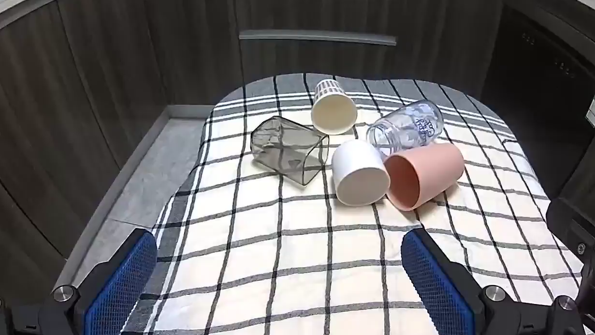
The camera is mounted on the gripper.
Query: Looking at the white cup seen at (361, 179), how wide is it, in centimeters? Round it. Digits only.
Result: 6
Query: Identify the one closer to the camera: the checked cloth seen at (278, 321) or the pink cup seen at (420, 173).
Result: checked cloth
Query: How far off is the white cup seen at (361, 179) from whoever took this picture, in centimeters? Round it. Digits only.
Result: 34
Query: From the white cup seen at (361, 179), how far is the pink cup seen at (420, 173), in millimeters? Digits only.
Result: 72
